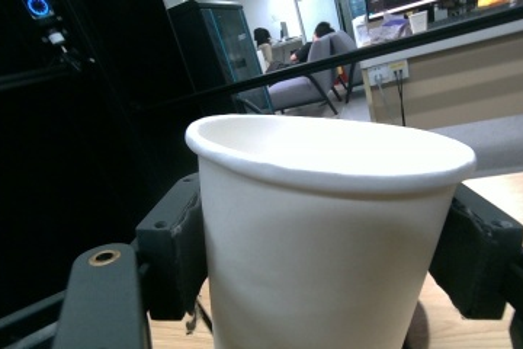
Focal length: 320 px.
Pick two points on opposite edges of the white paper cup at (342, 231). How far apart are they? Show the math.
Actual span ~ 5.2 cm
Edge pixels: (207, 231), (439, 231)
Span in pixels = 439 - 207 = 232 px
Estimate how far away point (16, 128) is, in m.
1.032
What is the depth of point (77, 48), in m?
1.192
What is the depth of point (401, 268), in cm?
6.6
